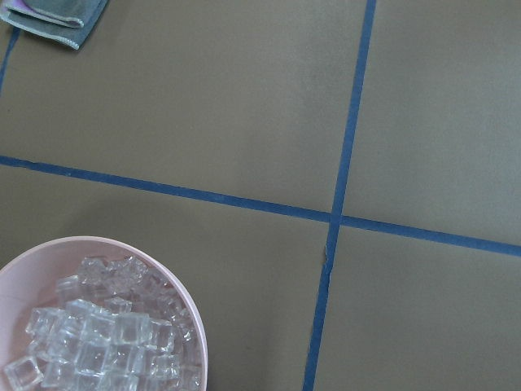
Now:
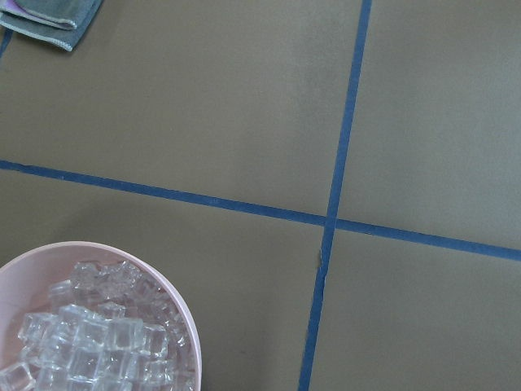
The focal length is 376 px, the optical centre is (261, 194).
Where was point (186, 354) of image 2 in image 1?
[193, 349]
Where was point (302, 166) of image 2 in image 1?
[307, 163]
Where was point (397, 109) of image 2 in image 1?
[402, 106]
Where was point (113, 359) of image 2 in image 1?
[120, 353]
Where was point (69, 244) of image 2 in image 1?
[77, 239]
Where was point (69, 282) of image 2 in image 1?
[76, 277]
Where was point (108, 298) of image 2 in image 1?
[115, 293]
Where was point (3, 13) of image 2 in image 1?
[11, 12]
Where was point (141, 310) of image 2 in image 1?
[147, 305]
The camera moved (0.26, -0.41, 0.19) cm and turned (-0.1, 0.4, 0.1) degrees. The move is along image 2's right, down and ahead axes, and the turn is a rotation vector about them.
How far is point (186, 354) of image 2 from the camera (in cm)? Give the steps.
Match in image 1: (193, 349)
Lens distortion: small
With the camera's turn undone = (193, 349) rotated by (0.1, -0.4, -0.1) degrees = (191, 349)
Disparity in x = 191 - 186 = 5 px, too small to triangulate
Estimated depth ≈ 31.9 cm
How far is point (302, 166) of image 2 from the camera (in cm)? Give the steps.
Match in image 1: (307, 163)
Lens distortion: small
With the camera's turn undone = (307, 163) rotated by (0.1, -0.4, -0.1) degrees = (304, 162)
Disparity in y = 162 - 166 = -4 px, too small to triangulate
Estimated depth ≈ 38.8 cm
